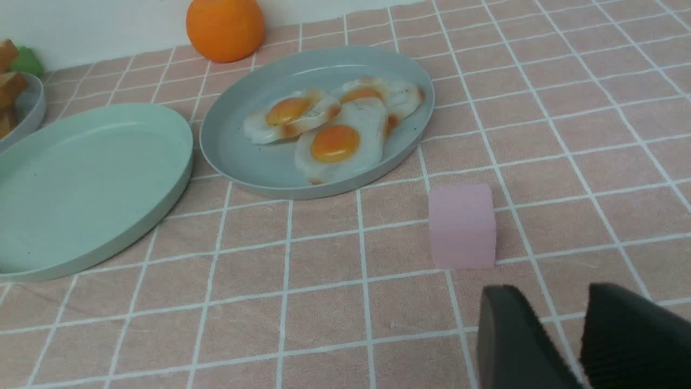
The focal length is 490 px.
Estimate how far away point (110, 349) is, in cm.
31.4
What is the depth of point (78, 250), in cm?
38.3
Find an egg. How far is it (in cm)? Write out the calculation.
Position in the image: (329, 143)
Opposite edges: (305, 175), (388, 112)
Size in the image = √((388 - 305)² + (175 - 112)²) = 104 px
Real size ≈ 9.2 cm
Depth = focal length × real size / size in the image = 490 × 9.2 / 104 = 43.3 cm
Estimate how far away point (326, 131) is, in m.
0.425
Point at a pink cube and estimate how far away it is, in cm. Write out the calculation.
Position in the image: (462, 225)
Opposite edges: (461, 184), (464, 268)
Size in the image = √((464 - 461)² + (268 - 184)²) = 84 px
Real size ≈ 5.6 cm
Depth = focal length × real size / size in the image = 490 × 5.6 / 84 = 32.7 cm
